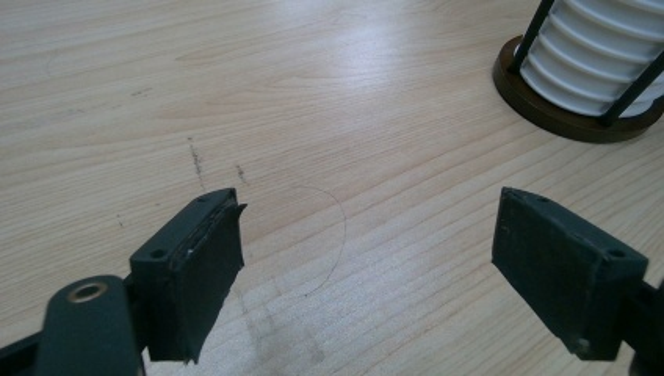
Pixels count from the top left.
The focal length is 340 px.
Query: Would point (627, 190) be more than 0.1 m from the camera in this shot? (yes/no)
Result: Yes.
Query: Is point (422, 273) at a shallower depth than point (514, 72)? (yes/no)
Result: Yes.
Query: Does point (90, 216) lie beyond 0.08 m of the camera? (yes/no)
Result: Yes.
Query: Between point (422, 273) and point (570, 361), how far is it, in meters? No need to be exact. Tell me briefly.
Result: Estimated: 0.07 m.
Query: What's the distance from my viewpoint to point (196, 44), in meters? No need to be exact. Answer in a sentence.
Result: The depth is 0.25 m.
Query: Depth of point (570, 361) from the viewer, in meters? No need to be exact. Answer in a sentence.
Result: It's about 0.14 m away.
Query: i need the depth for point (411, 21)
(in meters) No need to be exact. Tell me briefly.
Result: Maybe 0.28 m.
